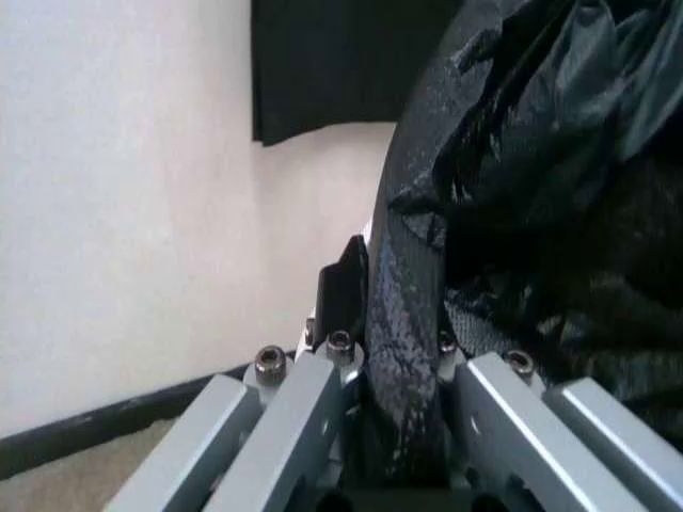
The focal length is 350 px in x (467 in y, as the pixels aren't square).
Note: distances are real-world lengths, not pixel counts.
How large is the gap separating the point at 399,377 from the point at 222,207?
1.206ft

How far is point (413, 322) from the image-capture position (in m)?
0.088

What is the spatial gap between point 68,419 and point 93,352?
0.100 meters

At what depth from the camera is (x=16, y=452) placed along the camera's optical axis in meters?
0.446

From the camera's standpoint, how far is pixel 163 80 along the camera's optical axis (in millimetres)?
326

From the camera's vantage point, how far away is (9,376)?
40.2cm

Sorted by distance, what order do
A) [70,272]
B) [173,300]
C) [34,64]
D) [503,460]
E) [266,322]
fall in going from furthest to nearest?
[266,322], [173,300], [70,272], [34,64], [503,460]

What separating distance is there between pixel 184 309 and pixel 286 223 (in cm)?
16.2

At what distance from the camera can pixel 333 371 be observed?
3.19 inches

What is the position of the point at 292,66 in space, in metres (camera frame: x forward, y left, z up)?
(0.313, 0.044, 0.131)

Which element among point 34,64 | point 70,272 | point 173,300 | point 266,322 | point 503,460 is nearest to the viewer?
point 503,460

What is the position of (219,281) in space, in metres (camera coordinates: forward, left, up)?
(0.456, 0.162, -0.024)

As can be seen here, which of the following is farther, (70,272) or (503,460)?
(70,272)

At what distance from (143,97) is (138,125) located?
0.022 m

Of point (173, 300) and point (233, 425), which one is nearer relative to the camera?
point (233, 425)

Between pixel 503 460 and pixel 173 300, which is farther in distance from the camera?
pixel 173 300

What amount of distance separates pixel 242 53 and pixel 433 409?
0.339 meters

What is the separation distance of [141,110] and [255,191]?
13.4 centimetres

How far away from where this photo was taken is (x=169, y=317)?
0.451m

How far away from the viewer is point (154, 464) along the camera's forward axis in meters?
0.063

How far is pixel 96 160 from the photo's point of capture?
33.5 centimetres

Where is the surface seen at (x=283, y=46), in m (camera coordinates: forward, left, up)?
(0.299, 0.051, 0.138)

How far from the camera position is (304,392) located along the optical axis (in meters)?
0.075
